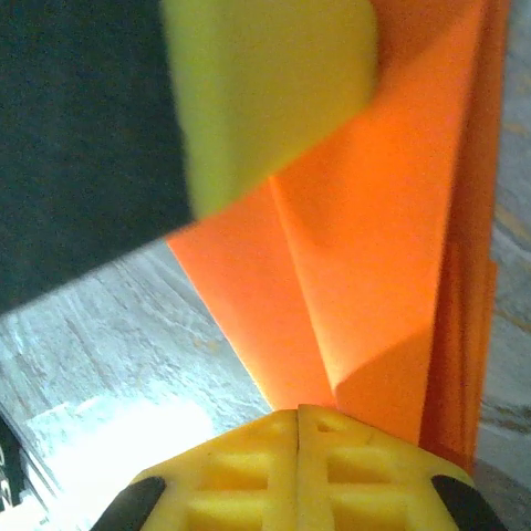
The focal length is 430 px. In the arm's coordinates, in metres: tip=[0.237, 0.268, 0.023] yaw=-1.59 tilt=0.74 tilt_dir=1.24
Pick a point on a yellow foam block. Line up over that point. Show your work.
Yellow foam block: pixel (271, 74)
Spot straight below the gripper: (322, 412)
Gap right in the image ≈ 0.017 m, after correcting for the viewing angle (in raw pixels, the point is left of the landing spot)
Gap up in the image ≈ 0.066 m
Image right, in the arm's axes = (cos(yaw), sin(yaw)) = (cos(-1.59), sin(-1.59)) = (-0.019, -1.000)
Image up, in the arm's axes = (-sin(yaw), cos(yaw)) = (1.000, -0.019)
Move = gap right × image right + gap up × image up = 0.017 × (-0.019, -1.000) + 0.066 × (1.000, -0.019) = (0.066, -0.018) m
Target = tip + move = (0.237, 0.268) + (0.066, -0.018) = (0.303, 0.250) m
Distance to move = √(0.066² + (-0.018)²) = 0.068 m
Already lined up (within 0.02 m)? 0.068 ≥ 0.02, so no
